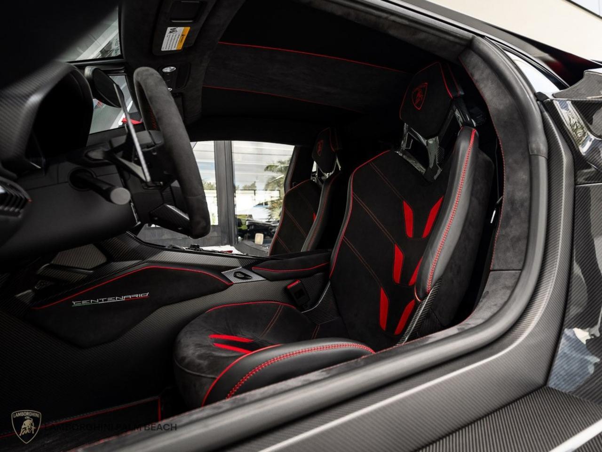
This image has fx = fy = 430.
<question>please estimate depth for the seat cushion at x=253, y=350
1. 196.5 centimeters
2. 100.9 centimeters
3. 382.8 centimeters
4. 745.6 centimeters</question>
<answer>2.</answer>
